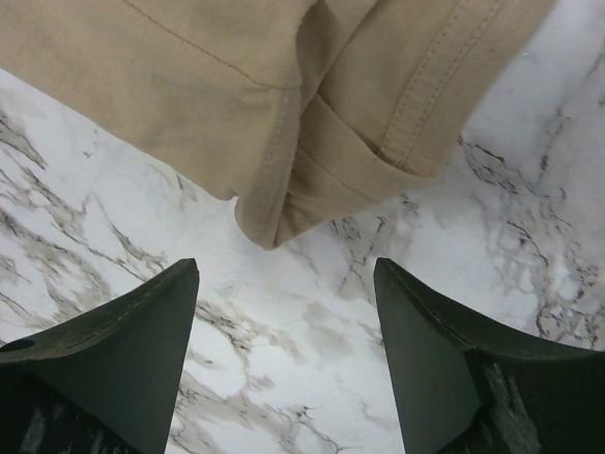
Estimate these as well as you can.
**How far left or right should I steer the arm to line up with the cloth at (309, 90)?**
right: 0.9 cm

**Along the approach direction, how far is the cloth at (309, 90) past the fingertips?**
roughly 3.9 cm

